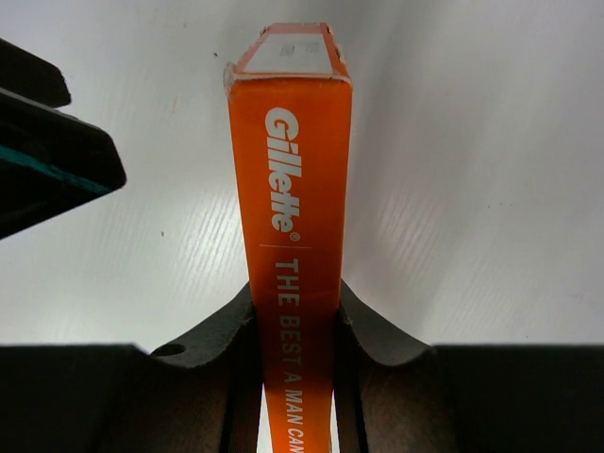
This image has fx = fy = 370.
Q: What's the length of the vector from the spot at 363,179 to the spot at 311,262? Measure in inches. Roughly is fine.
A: roughly 7 inches
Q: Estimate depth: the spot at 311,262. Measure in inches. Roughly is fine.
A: roughly 4 inches
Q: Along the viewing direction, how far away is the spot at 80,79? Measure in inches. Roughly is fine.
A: roughly 11 inches
